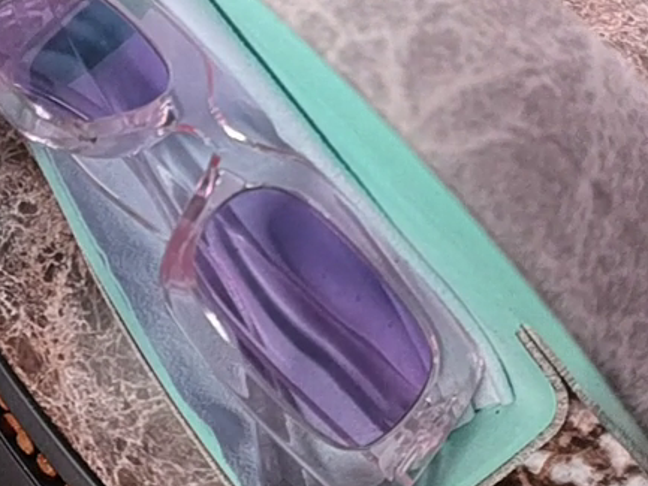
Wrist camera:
1. What is the depth value of the sunglasses at (292, 296)? Tell me briefly.
Depth: 8.8 cm.
2. Can you tell how far the case at (561, 162) is from the camera? Tell me briefly.
3.0 cm or so.
3. Please determine how far apart the case at (561, 162) and the sunglasses at (292, 296) are. Tell me briefly.
Looks like 6.3 cm.
4. Work out how far point (512, 42) is from the camera's viewpoint. Tell me briefly.
I'd estimate 3.2 cm.
5. What's the camera's distance to point (425, 388)? Tell me briefly.
9.0 cm or so.
6. Point (115, 80) from point (335, 293), distance? Tell me briefly.
Just about 6.4 cm.
7. Please report the distance between the lens and point (144, 467). Tell me briefly.
It's about 11.8 cm away.
8. How far are point (144, 467) and point (165, 127) from each other? Tell me briefly.
Around 8.4 cm.
